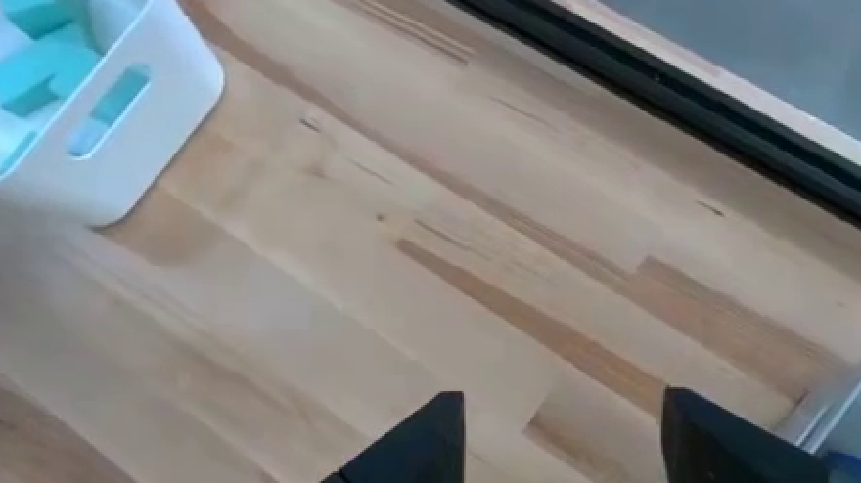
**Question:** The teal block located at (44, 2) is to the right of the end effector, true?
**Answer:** no

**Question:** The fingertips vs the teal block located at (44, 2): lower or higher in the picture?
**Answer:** lower

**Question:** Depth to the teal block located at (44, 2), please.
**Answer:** about 362 mm

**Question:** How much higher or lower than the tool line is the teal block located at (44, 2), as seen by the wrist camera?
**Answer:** up: 93 mm

